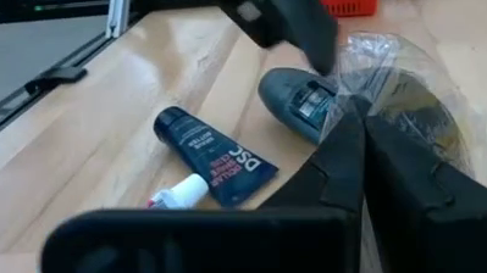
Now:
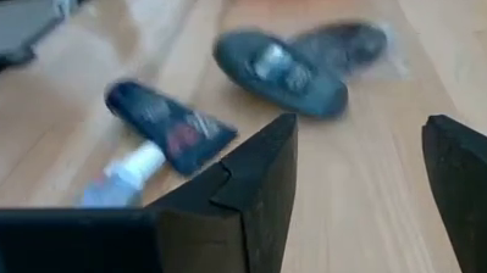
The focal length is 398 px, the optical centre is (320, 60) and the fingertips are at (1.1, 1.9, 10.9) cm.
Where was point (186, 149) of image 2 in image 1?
[227, 182]
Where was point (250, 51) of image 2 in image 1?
[294, 91]
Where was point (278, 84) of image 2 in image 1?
[321, 127]
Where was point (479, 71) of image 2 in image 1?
out of view
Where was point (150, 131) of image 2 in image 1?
[194, 160]
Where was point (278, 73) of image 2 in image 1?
[321, 115]
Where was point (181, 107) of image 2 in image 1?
[225, 140]
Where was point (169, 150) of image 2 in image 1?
[211, 181]
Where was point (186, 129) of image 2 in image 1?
[228, 162]
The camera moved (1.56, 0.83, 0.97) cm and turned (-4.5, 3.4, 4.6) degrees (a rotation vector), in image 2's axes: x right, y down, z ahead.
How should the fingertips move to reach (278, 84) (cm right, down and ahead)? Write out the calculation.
Same point in image 1: (321, 127)
Lens distortion: small
With the camera's turn undone = (321, 127) rotated by (4.5, -3.4, -4.6) degrees = (302, 96)
Disparity in x = 302 - 278 = 24 px
Pixels from centre = 302 - 320 = -18 px
Depth = (focal length * move right - pixels from centre * move ahead) / disparity = (398 * 1.56 - (-18) * 0.97) / 24 = (620.88 - (-17.46)) / 24 = 638.34 / 24 = 26.6 cm
Right of the camera = (x - centre x) * depth / focal length = (278 - 320) * 26.6 / 398 = -2.8 cm
Down from the camera = (y - centre y) * depth / focal length = (84 - 60) * 26.6 / 398 = 1.6 cm
From the fingertips = (right, down, depth) - fingertips = (-2.8, 1.6, 26.6) - (1.1, 1.9, 10.9) = (-3.9, -0.3, 15.7) cm
If I closed now, would that point be between the fingertips? no
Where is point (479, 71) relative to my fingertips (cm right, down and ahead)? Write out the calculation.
Same point in image 1: out of view, so can't triangulate
Depth ~ 29.7 cm
Right of the camera = (x - centre x) * depth / focal length = (479 - 320) * 29.7 / 398 = 11.9 cm
Down from the camera = (y - centre y) * depth / focal length = (71 - 60) * 29.7 / 398 = 0.8 cm
From the fingertips = (right, down, depth) - fingertips = (11.9, 0.8, 29.7) - (1.1, 1.9, 10.9) = (10.8, -1.1, 18.8) cm
If I closed now, would that point be between the fingertips? no
